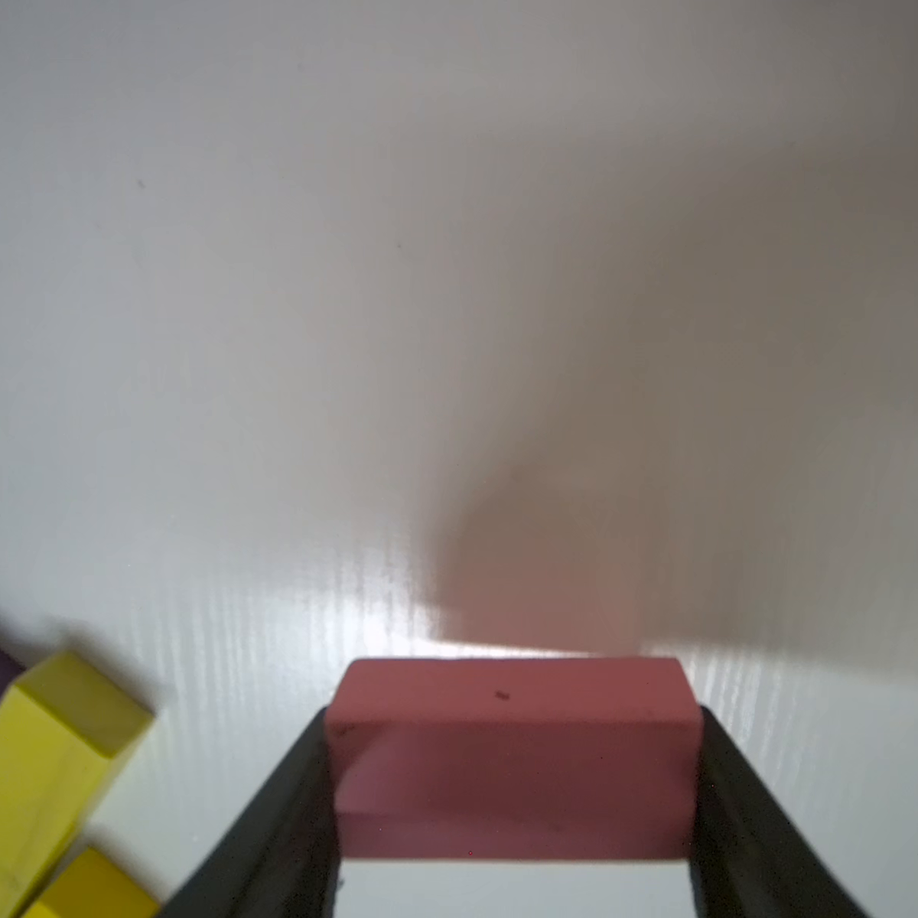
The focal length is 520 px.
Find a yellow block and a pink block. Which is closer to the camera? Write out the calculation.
Yellow block: at (66, 724), depth ≈ 12.1 cm
Pink block: at (500, 760), depth ≈ 8.4 cm
Comparison: 8.4 < 12.1
Answer: pink block
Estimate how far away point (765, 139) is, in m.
0.095
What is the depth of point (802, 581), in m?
0.110
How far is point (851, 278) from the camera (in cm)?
9.9
